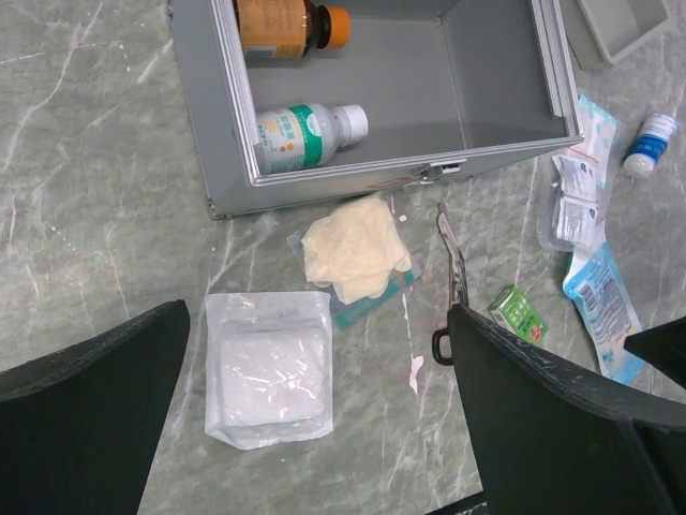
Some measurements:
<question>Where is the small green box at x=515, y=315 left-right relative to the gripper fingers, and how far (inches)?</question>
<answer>6.7 inches right</answer>
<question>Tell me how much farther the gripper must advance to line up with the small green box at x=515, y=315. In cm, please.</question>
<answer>14.9 centimeters</answer>
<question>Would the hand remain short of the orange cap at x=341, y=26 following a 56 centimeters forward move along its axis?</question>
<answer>Nope</answer>
